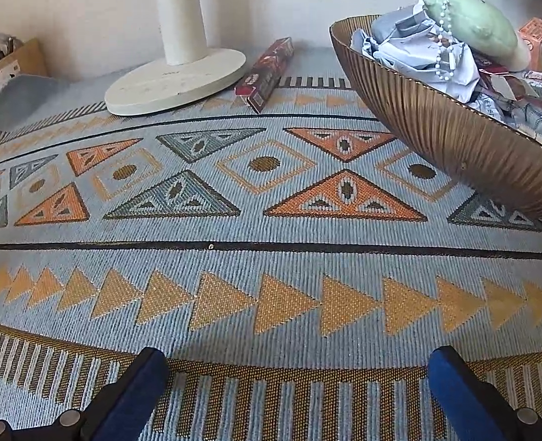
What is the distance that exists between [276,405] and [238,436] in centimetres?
1.8

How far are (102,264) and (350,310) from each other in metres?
0.127

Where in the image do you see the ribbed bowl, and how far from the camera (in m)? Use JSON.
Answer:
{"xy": [483, 157], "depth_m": 0.105}

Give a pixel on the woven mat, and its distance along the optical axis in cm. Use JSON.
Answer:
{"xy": [293, 228], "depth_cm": 15.3}

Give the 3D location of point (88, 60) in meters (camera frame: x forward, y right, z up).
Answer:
(0.374, -0.286, 0.258)

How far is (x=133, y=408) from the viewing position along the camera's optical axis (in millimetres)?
73

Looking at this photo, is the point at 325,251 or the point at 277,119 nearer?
the point at 325,251

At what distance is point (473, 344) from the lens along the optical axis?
0.102 metres

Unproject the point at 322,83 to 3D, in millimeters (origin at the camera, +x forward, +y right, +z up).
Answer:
(278, 47, 135)

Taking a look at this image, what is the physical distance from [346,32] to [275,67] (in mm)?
91

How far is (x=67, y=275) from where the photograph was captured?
14.3 centimetres

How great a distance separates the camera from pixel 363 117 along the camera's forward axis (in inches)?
8.99

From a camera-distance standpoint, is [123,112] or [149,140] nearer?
[149,140]

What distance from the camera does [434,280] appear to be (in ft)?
0.414

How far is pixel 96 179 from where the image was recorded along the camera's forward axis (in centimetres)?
20.1

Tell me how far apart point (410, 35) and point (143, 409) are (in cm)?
19.0

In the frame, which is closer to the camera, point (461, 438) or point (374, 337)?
point (461, 438)

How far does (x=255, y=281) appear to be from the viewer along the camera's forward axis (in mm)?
133

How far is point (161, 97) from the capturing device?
0.246m
